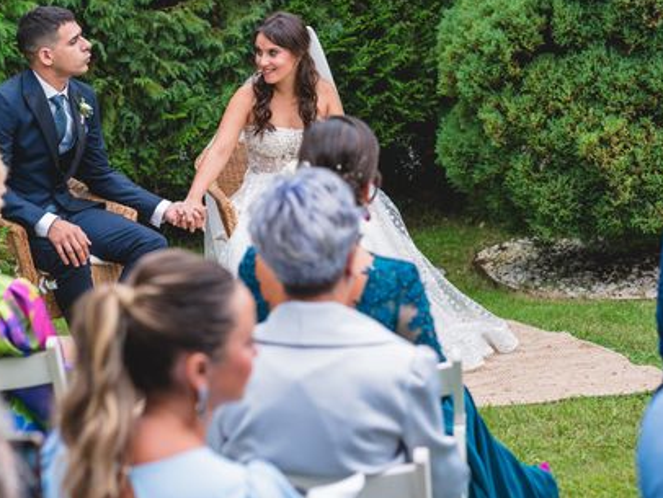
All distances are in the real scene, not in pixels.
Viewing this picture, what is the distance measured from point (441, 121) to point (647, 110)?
1545 millimetres

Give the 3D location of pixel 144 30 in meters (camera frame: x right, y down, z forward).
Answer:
(-1.26, -1.48, 10.10)

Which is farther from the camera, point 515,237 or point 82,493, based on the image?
point 515,237

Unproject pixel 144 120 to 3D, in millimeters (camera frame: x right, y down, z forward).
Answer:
(-1296, -894, 10356)

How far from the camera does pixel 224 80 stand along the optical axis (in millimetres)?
10486

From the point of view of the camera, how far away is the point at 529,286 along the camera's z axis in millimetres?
9740

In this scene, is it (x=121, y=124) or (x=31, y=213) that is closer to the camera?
(x=31, y=213)

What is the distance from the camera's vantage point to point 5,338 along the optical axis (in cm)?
403

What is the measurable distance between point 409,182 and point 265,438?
8.96 meters

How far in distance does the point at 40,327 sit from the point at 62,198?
2.95 meters

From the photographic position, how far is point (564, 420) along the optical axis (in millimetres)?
6600

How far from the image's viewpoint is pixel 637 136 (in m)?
8.78

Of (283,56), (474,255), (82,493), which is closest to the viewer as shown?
(82,493)

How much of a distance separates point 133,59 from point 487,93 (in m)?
2.53

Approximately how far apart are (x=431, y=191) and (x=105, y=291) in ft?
31.5

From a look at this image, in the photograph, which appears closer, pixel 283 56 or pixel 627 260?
pixel 283 56

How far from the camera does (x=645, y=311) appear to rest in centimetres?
876

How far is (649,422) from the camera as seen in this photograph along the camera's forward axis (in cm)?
282

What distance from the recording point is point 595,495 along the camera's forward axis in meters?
5.60

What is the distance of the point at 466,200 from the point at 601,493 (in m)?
6.59

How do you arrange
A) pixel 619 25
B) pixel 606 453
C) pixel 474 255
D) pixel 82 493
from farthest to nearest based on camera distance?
pixel 474 255
pixel 619 25
pixel 606 453
pixel 82 493

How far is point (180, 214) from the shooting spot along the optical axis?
6901mm

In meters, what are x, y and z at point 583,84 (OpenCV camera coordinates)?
(1.50, -0.98, 8.88)
